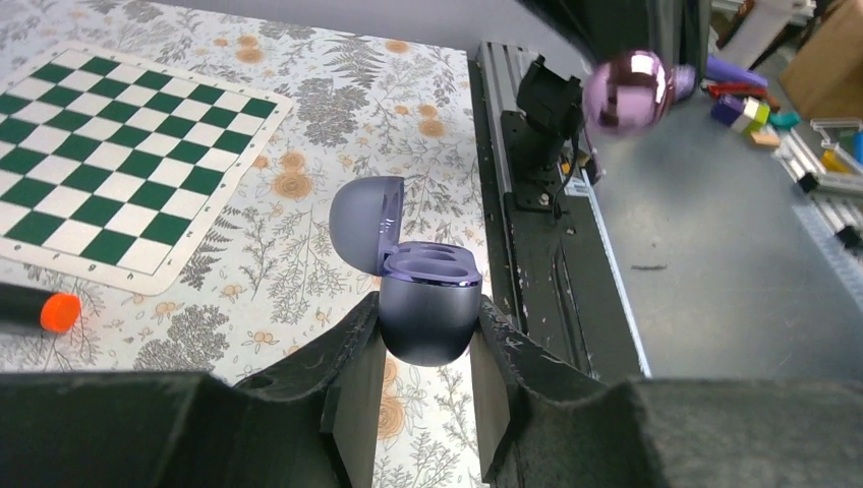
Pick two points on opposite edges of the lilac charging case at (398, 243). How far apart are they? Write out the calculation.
Real size ≈ 5.3 cm
Edges: (363, 178), (459, 355)
Size in the image = √((459 - 363)² + (355 - 178)²) = 201 px
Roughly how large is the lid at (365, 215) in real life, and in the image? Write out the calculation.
Real size ≈ 2.4 cm
Edges: (359, 269), (370, 177)
Size in the image = √((370 - 359)² + (269 - 177)²) = 93 px
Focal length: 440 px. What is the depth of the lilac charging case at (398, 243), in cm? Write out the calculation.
Depth = focal length × real size / size in the image = 440 × 5.3 / 201 = 11.6 cm
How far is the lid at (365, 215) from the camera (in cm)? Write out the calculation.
Depth = focal length × real size / size in the image = 440 × 2.4 / 93 = 11.4 cm
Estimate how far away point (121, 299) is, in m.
0.405
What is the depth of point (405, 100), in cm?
66.2
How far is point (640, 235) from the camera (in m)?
0.571
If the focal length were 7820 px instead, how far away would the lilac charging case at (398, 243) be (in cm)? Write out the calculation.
Depth = focal length × real size / size in the image = 7820 × 5.3 / 201 = 206.2 cm
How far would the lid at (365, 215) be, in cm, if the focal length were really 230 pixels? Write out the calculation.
Depth = focal length × real size / size in the image = 230 × 2.4 / 93 = 5.9 cm
